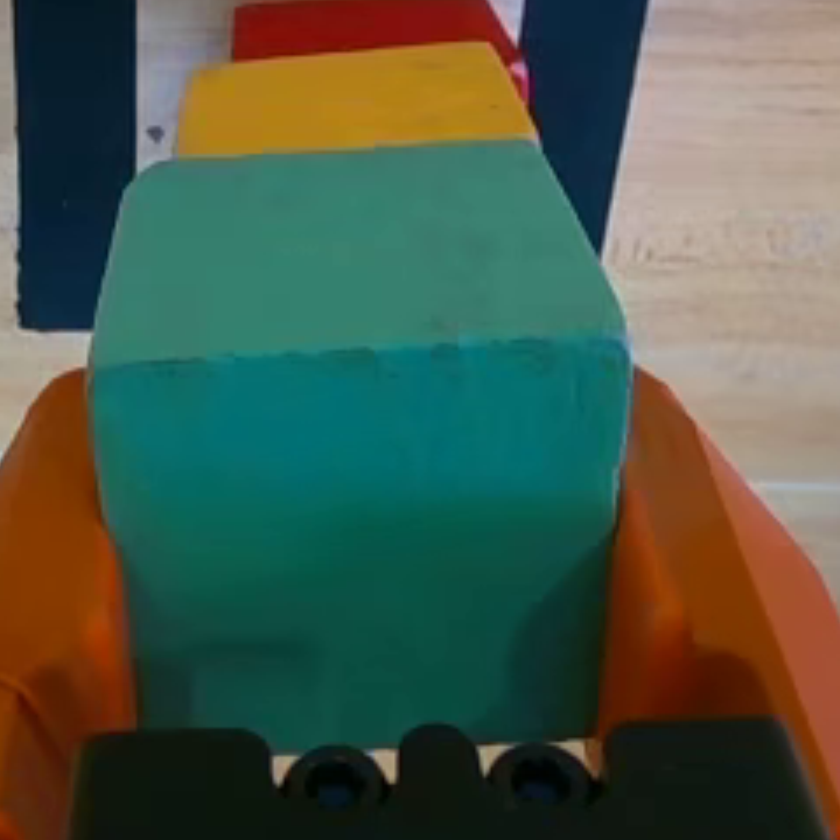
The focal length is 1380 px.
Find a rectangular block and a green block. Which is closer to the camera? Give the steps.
Rectangular block: at (446, 92), depth ~ 15.8 cm
Green block: at (358, 355), depth ~ 10.6 cm
Depths: 10.6 < 15.8
Closer: green block
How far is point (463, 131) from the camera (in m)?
0.146
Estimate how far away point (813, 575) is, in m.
0.108
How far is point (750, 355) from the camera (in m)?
0.251
